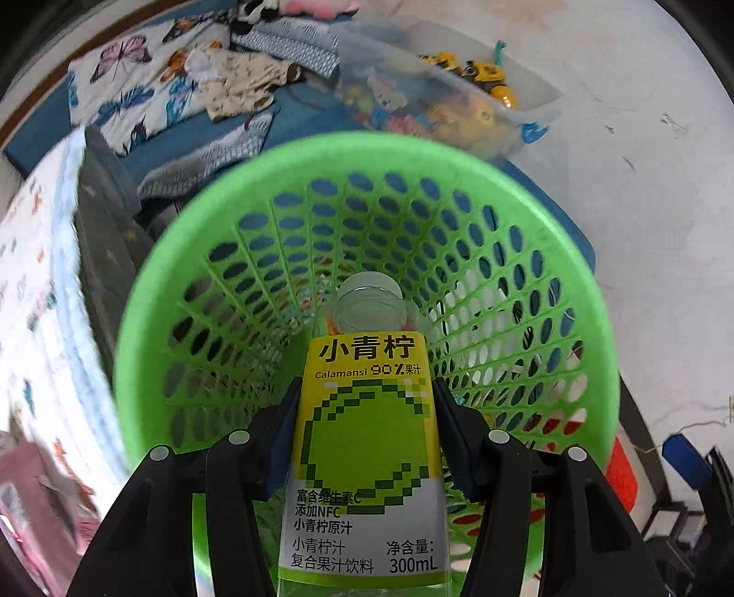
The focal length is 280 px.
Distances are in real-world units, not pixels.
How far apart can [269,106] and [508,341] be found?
0.74 m

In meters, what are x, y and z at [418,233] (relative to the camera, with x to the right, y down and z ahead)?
(0.040, -0.061, 0.209)

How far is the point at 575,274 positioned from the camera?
0.15 meters

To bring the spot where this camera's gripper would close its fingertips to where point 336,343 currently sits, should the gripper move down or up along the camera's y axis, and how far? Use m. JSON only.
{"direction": "up", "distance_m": 0.022}

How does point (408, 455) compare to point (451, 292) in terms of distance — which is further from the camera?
point (451, 292)

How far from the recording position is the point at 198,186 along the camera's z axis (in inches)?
18.43

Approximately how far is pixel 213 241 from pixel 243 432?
90mm

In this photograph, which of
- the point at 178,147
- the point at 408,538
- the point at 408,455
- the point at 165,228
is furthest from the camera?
the point at 178,147

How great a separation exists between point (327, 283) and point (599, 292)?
8.93 inches

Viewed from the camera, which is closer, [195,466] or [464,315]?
[195,466]

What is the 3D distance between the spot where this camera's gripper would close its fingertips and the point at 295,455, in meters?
0.05

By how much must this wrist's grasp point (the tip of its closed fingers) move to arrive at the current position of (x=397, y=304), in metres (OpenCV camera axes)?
(0.016, -0.039, 0.017)

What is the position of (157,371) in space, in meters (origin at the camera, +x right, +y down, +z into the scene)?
(-0.089, 0.025, 0.094)

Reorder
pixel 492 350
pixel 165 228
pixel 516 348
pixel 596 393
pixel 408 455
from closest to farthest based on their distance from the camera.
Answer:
pixel 408 455
pixel 596 393
pixel 516 348
pixel 492 350
pixel 165 228

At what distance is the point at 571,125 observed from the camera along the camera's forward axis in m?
0.40

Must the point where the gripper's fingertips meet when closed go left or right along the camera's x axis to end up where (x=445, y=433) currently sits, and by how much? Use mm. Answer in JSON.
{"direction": "right", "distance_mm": 28}

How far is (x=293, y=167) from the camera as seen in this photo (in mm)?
131

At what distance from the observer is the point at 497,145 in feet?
1.30

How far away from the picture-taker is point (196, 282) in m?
0.12

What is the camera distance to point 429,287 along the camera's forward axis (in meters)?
0.26

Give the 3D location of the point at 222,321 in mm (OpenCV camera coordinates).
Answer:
(-86, 5, 154)

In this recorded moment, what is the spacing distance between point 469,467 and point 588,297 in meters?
0.15

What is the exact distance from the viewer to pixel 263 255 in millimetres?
165

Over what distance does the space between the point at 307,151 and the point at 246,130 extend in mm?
556

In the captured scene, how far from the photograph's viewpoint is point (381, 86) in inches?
16.33

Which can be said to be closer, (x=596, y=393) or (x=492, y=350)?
(x=596, y=393)

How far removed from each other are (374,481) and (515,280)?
0.591ft
